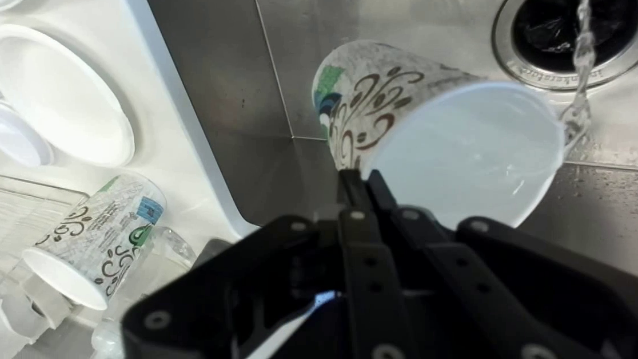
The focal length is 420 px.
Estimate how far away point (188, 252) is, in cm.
49.2
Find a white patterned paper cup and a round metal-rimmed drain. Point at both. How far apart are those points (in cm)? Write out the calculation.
White patterned paper cup: pixel (81, 257), depth ≈ 35.2 cm
Round metal-rimmed drain: pixel (536, 23), depth ≈ 34.9 cm
Offset in the image plane ≈ 42.7 cm
Depth offset = 35.2 − 34.9 = 0.3 cm
Straight-line distance = √(offset in the image plane² + depth offset²) = √(42.7² + 0.3²) = 42.7 cm
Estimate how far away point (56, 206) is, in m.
0.529
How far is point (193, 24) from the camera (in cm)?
34.4
